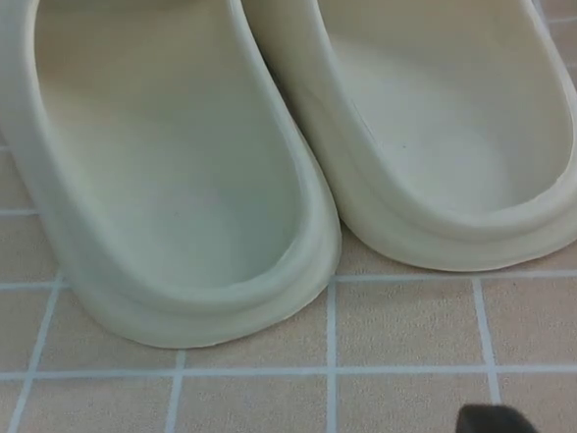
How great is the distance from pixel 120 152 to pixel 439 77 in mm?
128

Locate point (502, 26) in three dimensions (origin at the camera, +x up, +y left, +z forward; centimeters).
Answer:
(7.3, -8.2, 34.8)

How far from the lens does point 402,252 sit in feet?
0.971

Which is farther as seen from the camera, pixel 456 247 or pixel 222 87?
pixel 222 87

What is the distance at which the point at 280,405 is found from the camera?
0.266 meters

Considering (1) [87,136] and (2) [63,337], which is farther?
(1) [87,136]

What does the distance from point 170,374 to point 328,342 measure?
5.1 centimetres

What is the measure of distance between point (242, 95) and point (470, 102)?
8.6cm

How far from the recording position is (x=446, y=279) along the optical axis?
0.300 meters

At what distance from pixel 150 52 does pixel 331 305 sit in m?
0.149

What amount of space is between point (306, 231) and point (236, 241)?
1.04 inches

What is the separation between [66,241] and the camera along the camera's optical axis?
29.0 centimetres

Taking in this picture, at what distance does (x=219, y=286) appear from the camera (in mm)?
277

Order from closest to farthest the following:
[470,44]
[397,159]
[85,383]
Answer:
[85,383] → [397,159] → [470,44]

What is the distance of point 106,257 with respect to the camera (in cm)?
27.1

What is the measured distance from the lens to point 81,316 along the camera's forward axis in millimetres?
298

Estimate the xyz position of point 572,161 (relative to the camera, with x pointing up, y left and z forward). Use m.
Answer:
(0.018, -0.092, 0.296)

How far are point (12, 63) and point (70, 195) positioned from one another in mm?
70

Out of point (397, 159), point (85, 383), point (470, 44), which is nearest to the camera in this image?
point (85, 383)

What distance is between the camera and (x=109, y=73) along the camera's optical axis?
374 mm

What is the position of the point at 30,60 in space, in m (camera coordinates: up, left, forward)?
(0.056, 0.092, 0.315)

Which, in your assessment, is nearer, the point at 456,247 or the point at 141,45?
the point at 456,247

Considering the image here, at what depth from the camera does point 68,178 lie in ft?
0.949
